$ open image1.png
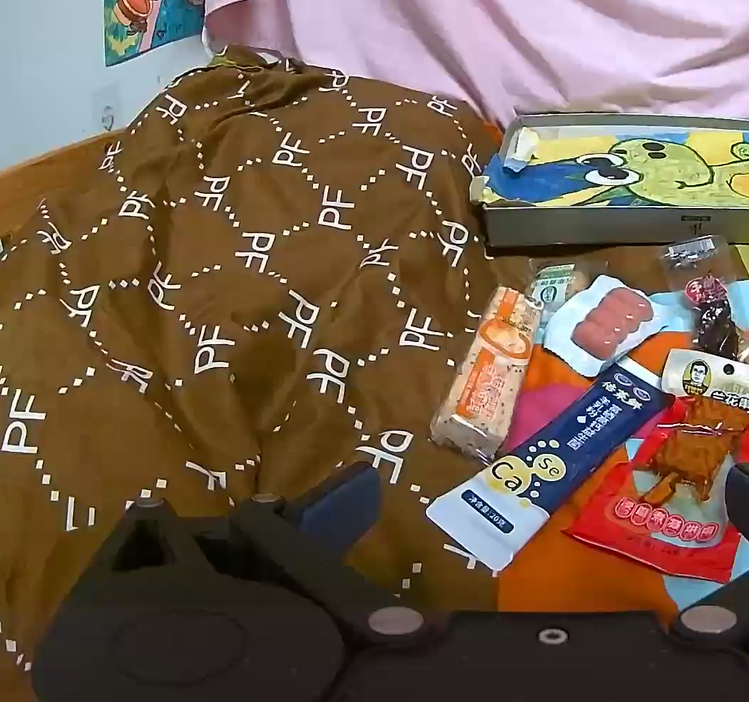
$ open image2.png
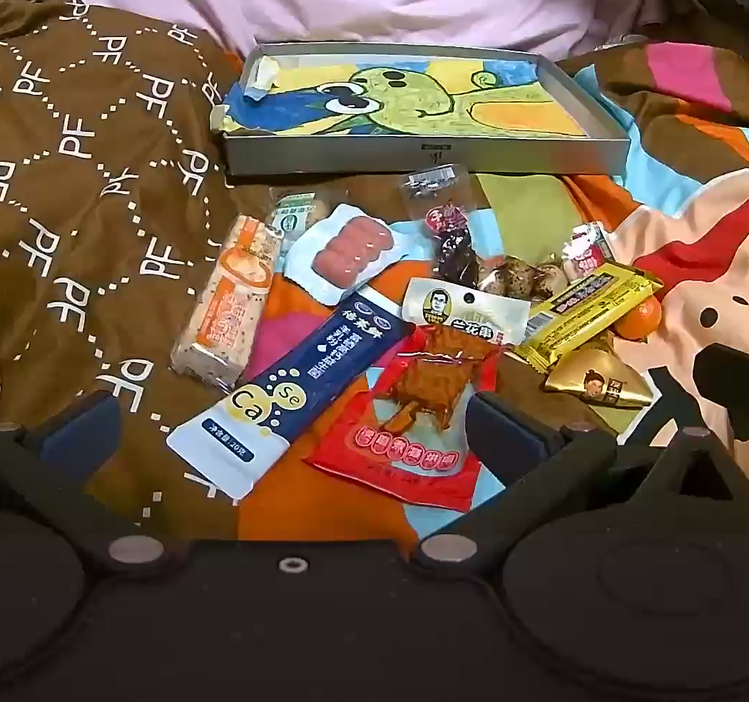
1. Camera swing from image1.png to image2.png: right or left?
Right.
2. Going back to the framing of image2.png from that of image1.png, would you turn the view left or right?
Right.
